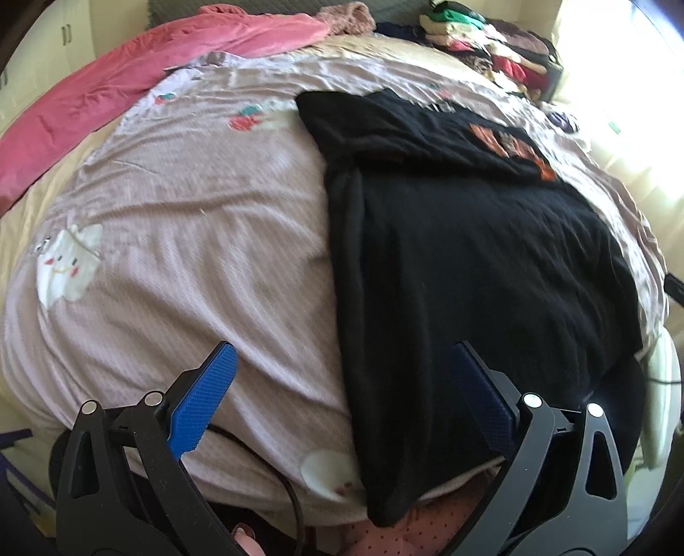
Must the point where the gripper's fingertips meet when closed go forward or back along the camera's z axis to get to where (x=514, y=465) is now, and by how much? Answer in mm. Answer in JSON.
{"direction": "back", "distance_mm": 92}

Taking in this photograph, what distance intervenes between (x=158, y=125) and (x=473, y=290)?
437 mm

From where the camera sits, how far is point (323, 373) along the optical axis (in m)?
0.138

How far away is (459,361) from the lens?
0.098m

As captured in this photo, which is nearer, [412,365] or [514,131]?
[412,365]

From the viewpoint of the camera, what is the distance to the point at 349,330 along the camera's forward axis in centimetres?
14.4

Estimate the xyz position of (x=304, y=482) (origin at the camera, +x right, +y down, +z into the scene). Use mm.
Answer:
(-21, 119, 115)

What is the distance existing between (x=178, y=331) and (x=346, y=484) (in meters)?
0.139

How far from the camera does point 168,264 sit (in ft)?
0.504

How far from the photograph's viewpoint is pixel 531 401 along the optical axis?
0.059 m

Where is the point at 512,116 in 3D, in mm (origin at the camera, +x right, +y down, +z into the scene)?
(384, -351, 422)

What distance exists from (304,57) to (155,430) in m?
0.745

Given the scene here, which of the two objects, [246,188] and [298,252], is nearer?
[298,252]

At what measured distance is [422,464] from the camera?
4.83 inches

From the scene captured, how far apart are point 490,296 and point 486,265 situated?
0.97 inches

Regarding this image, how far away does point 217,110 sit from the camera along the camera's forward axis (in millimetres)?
291

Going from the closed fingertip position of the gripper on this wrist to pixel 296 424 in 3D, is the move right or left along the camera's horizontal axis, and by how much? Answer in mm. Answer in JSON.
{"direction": "left", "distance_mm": 25}

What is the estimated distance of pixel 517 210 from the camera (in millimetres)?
213

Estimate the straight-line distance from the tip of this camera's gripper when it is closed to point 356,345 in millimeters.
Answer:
15

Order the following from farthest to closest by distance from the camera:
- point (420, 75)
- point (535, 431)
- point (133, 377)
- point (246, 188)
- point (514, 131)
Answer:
point (420, 75)
point (514, 131)
point (246, 188)
point (133, 377)
point (535, 431)

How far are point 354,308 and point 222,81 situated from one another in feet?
1.689

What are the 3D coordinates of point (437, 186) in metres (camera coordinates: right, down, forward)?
(0.087, -0.079, 0.219)

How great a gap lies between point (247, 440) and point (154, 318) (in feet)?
0.304

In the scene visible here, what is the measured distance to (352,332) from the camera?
5.66 inches

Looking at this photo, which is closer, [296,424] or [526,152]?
[296,424]

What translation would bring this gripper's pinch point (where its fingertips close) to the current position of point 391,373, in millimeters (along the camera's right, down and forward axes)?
(28, 21, 9)

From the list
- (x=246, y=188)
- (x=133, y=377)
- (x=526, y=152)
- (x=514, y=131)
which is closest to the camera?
(x=133, y=377)
